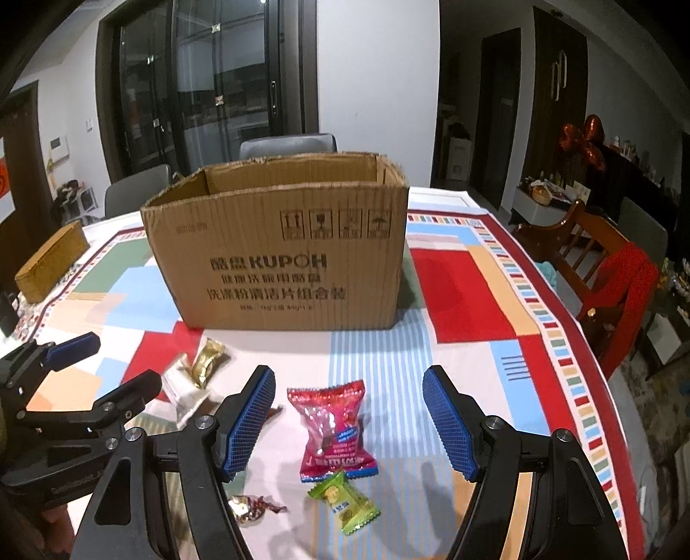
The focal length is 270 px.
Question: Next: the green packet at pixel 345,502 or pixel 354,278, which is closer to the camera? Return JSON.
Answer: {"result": "green packet at pixel 345,502"}

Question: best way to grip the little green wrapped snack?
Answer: Pinch it gently, don't crush it

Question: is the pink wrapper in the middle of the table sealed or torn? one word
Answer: Sealed

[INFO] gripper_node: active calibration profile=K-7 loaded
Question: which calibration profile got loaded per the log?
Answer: The loaded calibration profile is K-7.

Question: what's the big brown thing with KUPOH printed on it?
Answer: It's a cardboard box.

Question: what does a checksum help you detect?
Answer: Corrupted or altered data

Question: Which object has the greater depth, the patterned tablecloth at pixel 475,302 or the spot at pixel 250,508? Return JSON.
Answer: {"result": "patterned tablecloth"}

